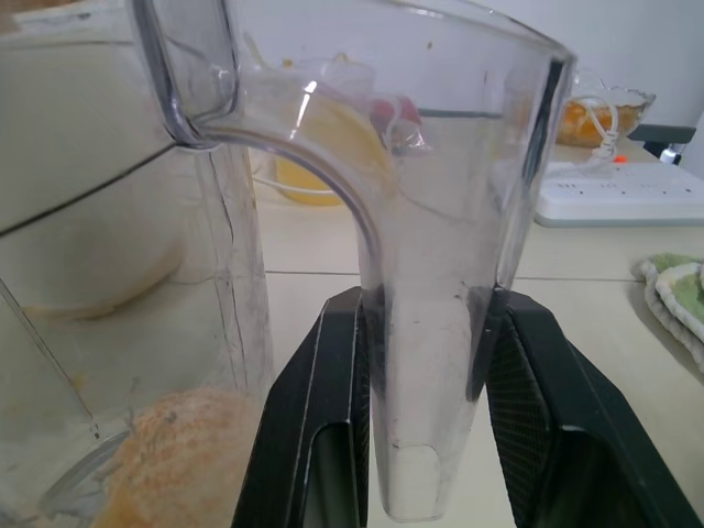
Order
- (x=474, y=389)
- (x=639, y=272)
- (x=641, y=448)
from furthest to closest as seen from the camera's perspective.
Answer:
1. (x=639, y=272)
2. (x=474, y=389)
3. (x=641, y=448)

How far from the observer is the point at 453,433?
0.305 ft

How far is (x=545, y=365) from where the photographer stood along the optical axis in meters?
0.065

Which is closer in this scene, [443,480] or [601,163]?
[443,480]

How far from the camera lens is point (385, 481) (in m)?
0.103

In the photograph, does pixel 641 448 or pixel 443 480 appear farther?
pixel 443 480

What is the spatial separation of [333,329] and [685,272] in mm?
334

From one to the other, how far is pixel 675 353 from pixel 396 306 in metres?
0.278

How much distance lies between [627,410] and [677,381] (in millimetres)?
245

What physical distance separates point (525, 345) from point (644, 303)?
0.973 feet

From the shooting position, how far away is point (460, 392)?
83 millimetres

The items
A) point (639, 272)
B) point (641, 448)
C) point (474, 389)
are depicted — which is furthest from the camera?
point (639, 272)

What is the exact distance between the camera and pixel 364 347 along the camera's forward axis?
0.077 meters

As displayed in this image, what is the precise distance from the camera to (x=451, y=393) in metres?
0.083

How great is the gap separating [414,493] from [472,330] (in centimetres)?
5.2

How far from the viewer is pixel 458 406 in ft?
0.284

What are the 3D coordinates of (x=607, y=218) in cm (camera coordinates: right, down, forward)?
(23.1, -4.2, 38.9)

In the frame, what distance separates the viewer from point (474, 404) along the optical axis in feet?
0.294

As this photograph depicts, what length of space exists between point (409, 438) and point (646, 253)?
35.7cm

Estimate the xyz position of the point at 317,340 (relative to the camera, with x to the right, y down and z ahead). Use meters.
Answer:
(-0.005, 0.012, 0.071)

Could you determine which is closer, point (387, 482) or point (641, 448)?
point (641, 448)

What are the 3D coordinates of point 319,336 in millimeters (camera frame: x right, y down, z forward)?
(-5, 12, 72)

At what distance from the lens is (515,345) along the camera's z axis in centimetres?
7.0
